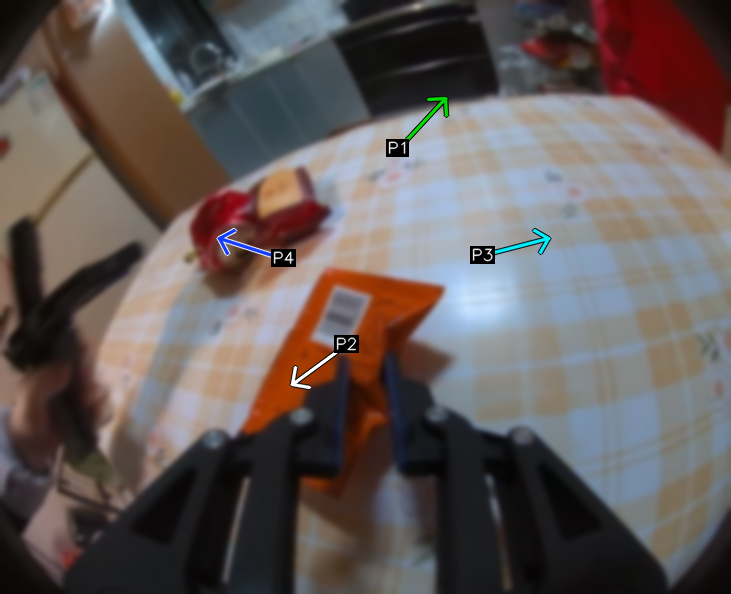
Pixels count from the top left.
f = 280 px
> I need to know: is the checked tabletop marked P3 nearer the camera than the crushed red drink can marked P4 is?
Yes.
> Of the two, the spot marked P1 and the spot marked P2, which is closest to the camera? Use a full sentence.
When the spot marked P1 and the spot marked P2 are compared by distance to the camera, the closer is the spot marked P2.
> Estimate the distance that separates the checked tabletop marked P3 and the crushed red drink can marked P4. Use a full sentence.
The direct distance between the checked tabletop marked P3 and the crushed red drink can marked P4 works out to 285 millimetres.
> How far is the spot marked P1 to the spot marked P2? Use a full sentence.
Between the spot marked P1 and the spot marked P2, the distance is 1929 millimetres.
